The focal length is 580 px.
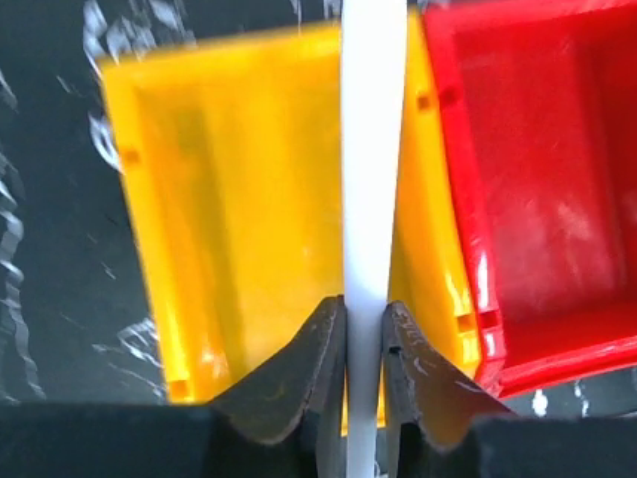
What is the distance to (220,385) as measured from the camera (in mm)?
278

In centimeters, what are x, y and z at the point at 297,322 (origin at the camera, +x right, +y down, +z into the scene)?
(-1.0, 4.3, 30.1)

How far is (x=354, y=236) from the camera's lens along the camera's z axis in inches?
5.26

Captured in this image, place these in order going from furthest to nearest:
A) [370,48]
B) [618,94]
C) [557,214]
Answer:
[557,214], [618,94], [370,48]

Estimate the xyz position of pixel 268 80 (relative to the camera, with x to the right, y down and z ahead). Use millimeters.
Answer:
(-22, -72, 264)

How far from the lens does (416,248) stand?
0.253 meters

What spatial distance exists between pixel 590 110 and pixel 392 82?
21.5 centimetres

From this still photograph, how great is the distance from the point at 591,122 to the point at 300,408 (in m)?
0.279

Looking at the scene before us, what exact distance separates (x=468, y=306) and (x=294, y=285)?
10.2 cm

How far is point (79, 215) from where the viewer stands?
29.4 centimetres

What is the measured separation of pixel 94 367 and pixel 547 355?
0.223 m

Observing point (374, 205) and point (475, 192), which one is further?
point (475, 192)

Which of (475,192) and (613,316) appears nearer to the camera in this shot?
(475,192)

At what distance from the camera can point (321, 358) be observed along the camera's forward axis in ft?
0.331

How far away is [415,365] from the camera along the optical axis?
0.315 ft

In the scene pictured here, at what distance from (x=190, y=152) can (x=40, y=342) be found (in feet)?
0.394

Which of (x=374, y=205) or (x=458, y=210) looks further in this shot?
(x=458, y=210)

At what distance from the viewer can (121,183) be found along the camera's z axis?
0.962 feet

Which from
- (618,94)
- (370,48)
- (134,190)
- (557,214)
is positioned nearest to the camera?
(370,48)

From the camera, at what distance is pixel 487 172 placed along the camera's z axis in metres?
0.299

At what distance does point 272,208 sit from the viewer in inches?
11.61

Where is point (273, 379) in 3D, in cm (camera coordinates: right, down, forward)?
(-0.7, 2.2, 9.0)

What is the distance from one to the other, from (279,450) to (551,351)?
24.0 centimetres
